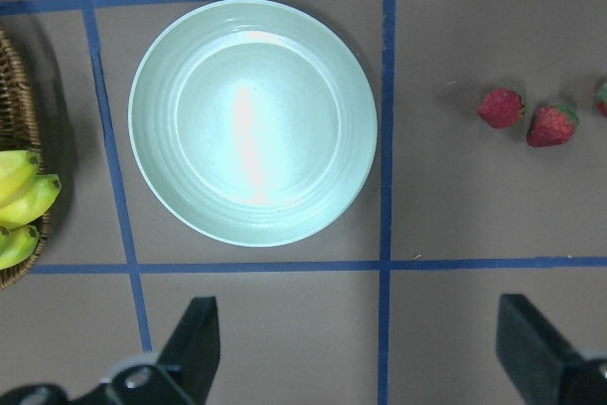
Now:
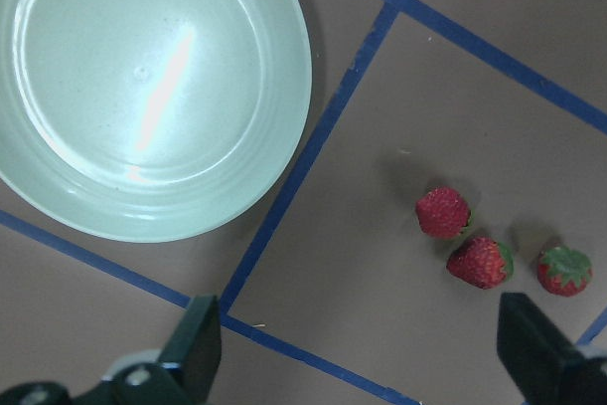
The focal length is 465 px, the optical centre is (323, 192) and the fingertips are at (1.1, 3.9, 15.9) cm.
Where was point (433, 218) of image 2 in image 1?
[495, 115]
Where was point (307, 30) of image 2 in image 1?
[343, 42]
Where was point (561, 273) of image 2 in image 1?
out of view
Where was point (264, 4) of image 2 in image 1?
[308, 42]
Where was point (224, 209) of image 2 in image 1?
[351, 187]
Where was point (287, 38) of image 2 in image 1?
[334, 54]
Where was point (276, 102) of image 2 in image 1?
[348, 99]
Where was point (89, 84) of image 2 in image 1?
[229, 154]
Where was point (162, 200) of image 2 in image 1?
[309, 203]
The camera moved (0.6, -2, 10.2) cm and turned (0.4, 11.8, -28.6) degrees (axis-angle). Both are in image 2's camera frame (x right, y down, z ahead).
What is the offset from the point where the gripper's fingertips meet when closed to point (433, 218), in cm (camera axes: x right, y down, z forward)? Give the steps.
In image 1: (495, 115)
Lens distortion: small
With the camera's turn undone = (495, 115) rotated by (-0.4, -11.8, 28.6) degrees = (410, 186)
Shift in y = 186 − 218 = -32 px
Pixels from centre = 186 − 192 = -6 px
Depth = (focal length × move down − pixels from centre × move ahead) / shift = (465 × (-2) − (-6) × 10.2) / (-32) = (-930 − (-61.2)) / (-32) = -868.8 / (-32) = 27.1 cm
Right of the camera = (x − centre x) × depth / focal length = (433 − 323) × 27.1 / 465 = 6.4 cm
Down from the camera = (y − centre y) × depth / focal length = (218 − 192) × 27.1 / 465 = 1.5 cm
Offset = (right, down, depth) − fingertips = (6.4, 1.5, 27.1) − (1.1, 3.9, 15.9) = (5.3, -2.4, 11.2) cm
Is that point where the fingertips would close? no
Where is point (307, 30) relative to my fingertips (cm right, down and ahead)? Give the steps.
In image 1: (343, 42)
Lens distortion: small
With the camera's turn undone = (343, 42) rotated by (-0.4, -11.8, 28.6) degrees = (319, 50)
Shift in y = 50 − 30 = 20 px
Pixels from centre = 50 − 192 = -142 px
Depth = (focal length × move down − pixels from centre × move ahead) / shift = (465 × (-2) − (-142) × 10.2) / 20 = (-930 − (-1448.4)) / 20 = 518.4 / 20 = 25.9 cm
Right of the camera = (x − centre x) × depth / focal length = (307 − 323) × 25.9 / 465 = -0.9 cm
Down from the camera = (y − centre y) × depth / focal length = (30 − 192) × 25.9 / 465 = -9.0 cm
Offset = (right, down, depth) − fingertips = (-0.9, -9.0, 25.9) − (1.1, 3.9, 15.9) = (-2.0, -12.9, 10.0) cm
Is that point where the fingertips would close? no
